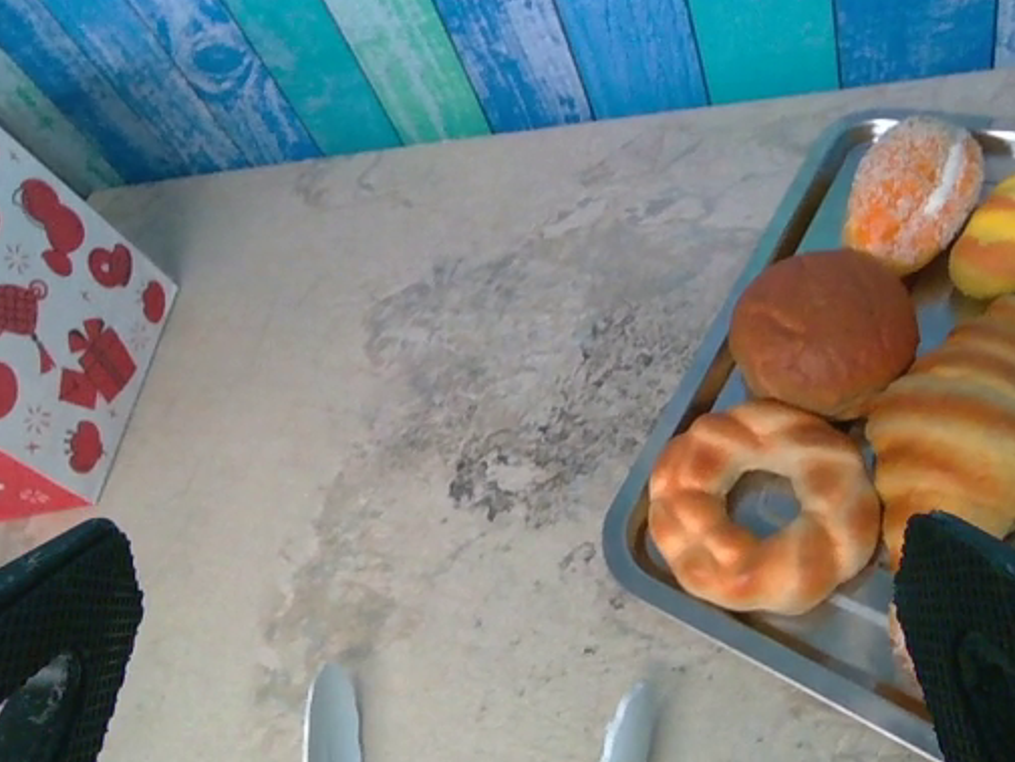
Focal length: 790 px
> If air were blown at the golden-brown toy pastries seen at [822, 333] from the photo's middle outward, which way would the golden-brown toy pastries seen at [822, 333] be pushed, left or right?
right
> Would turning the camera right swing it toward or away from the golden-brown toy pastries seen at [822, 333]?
toward
